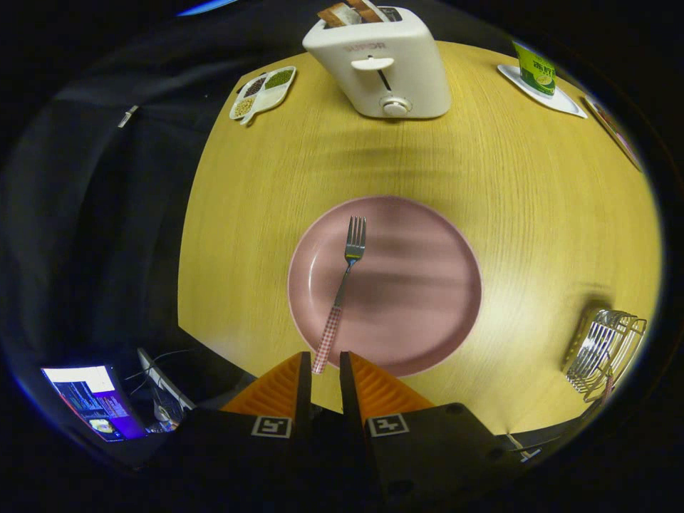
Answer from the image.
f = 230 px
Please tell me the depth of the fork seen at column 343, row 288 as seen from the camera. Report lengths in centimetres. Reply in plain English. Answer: The camera sees the fork seen at column 343, row 288 at a depth of 26.3 cm.
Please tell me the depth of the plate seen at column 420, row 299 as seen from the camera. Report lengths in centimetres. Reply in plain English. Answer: The camera sees the plate seen at column 420, row 299 at a depth of 23.0 cm.
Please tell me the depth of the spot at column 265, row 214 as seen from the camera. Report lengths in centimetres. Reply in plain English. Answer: The camera sees the spot at column 265, row 214 at a depth of 33.9 cm.
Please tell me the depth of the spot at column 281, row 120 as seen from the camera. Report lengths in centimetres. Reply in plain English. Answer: The camera sees the spot at column 281, row 120 at a depth of 35.1 cm.
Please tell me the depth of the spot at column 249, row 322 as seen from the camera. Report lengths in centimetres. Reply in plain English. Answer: The camera sees the spot at column 249, row 322 at a depth of 34.0 cm.
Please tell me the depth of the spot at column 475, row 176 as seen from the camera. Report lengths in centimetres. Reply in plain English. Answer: The camera sees the spot at column 475, row 176 at a depth of 21.5 cm.
